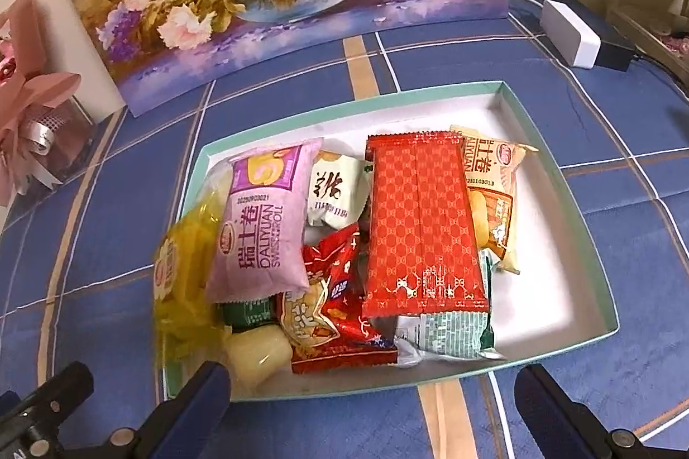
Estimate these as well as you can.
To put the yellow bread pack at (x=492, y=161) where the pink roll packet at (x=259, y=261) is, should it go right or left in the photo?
Left.
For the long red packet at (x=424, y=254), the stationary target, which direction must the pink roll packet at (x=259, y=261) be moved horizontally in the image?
Right.
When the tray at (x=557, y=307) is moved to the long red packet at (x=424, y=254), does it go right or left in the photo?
Left.
